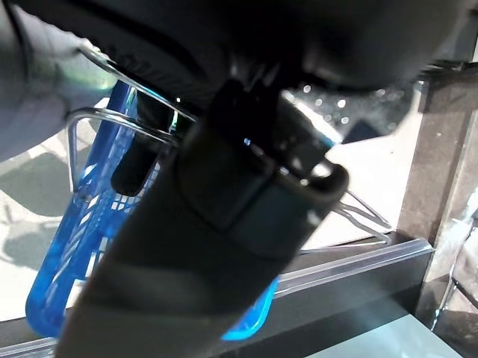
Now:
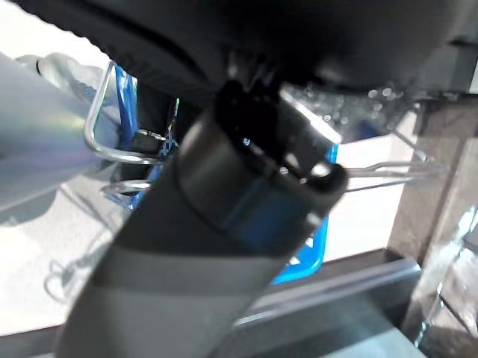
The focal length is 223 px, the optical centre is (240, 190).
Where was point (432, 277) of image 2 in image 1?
[444, 258]
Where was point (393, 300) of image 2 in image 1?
[406, 282]
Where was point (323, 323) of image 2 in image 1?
[335, 304]
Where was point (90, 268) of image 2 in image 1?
hidden
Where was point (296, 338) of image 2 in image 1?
[308, 321]
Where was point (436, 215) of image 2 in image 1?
[445, 192]
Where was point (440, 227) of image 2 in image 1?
[450, 204]
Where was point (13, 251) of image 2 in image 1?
[19, 226]
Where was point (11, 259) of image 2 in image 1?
[17, 235]
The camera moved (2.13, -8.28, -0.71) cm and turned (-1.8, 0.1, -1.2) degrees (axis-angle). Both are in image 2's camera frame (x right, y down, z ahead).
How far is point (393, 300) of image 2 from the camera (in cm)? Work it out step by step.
Match in image 1: (406, 282)
Lens distortion: small
Without the rotation = (406, 282) rotated by (1.8, -0.1, 1.2) degrees = (401, 277)
Shift in y = 277 - 300 = -23 px
Pixels from centre = 277 - 190 = 87 px
Depth = (focal length * move down - pixels from centre * move ahead) / shift = (223 * (-8.28) - 87 * (-0.71)) / (-23) = (-1846.44 - (-61.77)) / (-23) = -1784.67 / (-23) = 77.6 cm
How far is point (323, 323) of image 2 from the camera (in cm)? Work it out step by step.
Match in image 1: (335, 304)
Lens distortion: small
Without the rotation = (335, 304) rotated by (1.8, -0.1, 1.2) degrees = (331, 297)
Shift in y = 297 - 323 = -26 px
Pixels from centre = 297 - 190 = 107 px
Depth = (focal length * move down - pixels from centre * move ahead) / shift = (223 * (-8.28) - 107 * (-0.71)) / (-26) = (-1846.44 - (-75.97)) / (-26) = -1770.47 / (-26) = 68.1 cm
